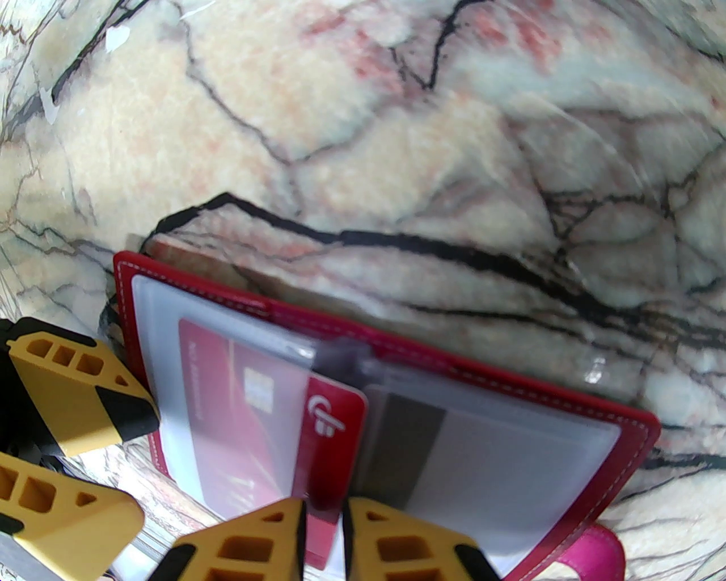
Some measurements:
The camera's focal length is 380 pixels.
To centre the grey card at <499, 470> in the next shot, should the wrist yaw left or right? Right
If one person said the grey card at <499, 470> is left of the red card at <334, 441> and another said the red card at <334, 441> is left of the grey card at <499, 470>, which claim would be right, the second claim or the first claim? The second claim
